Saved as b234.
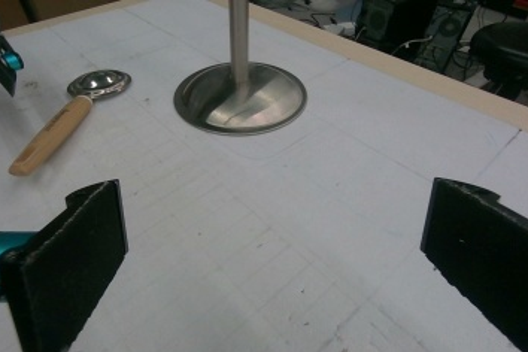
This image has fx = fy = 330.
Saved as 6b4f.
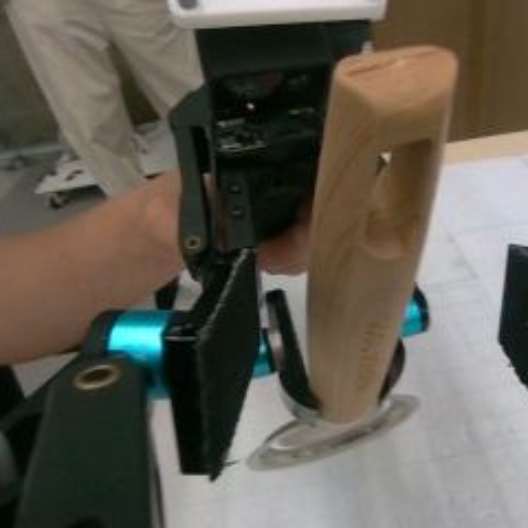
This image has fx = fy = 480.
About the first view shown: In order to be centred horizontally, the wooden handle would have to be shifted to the right.
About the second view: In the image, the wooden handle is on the right.
